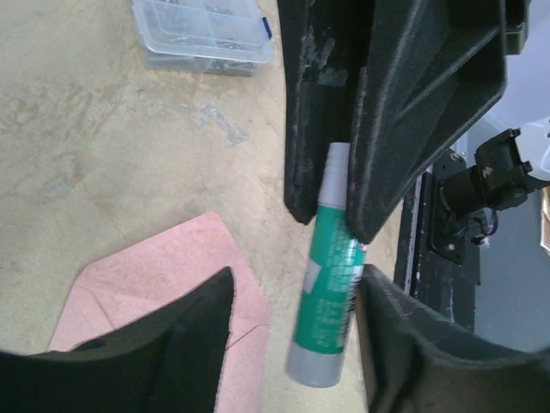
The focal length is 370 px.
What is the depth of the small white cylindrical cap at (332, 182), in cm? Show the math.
Actual size ~ 2.1 cm
Edges: (331, 206), (336, 142)
Apparent size = sqrt((336 - 331)**2 + (206 - 142)**2) = 64 px
Distance from the camera = focal length * actual size / apparent size = 370 * 2.1 / 64 = 12.1 cm
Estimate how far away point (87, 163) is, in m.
0.307
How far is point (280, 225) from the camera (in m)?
0.395
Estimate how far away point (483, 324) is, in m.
0.524
